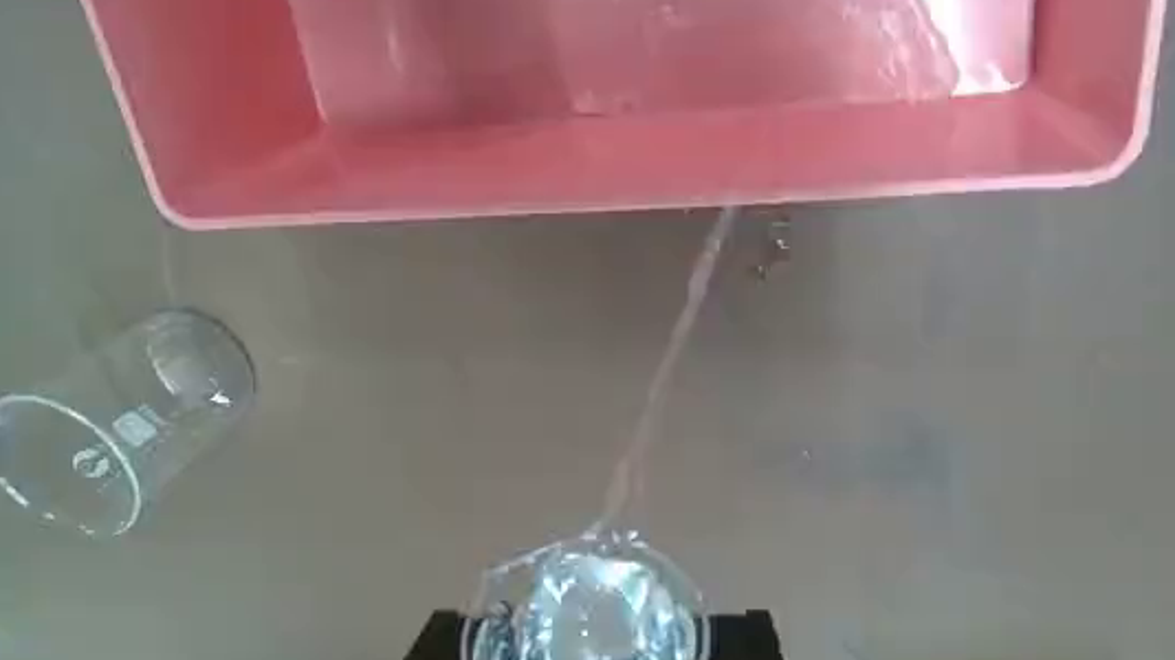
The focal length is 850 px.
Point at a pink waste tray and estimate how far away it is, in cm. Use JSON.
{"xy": [353, 31], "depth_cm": 35.9}
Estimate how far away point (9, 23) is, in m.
0.391
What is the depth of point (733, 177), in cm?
27.0
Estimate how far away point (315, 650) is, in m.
0.554
